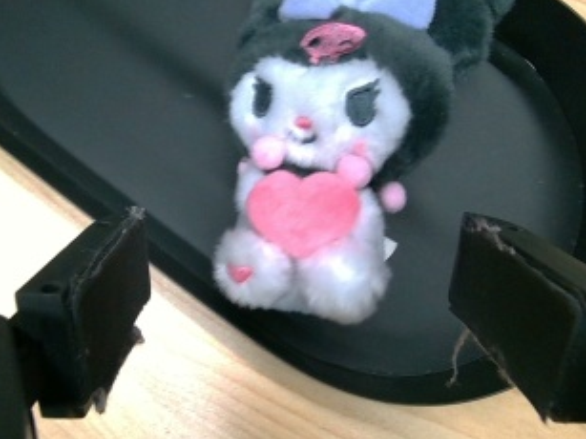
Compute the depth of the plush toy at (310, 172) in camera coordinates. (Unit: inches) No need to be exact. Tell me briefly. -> Its depth is about 5 inches.
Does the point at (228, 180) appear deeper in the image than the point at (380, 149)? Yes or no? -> Yes
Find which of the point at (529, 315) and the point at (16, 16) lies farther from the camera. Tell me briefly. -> The point at (16, 16) is the more distant one.
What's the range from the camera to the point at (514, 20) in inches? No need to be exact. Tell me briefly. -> That's 6 inches.
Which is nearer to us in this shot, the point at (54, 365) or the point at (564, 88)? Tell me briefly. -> It's the point at (54, 365).
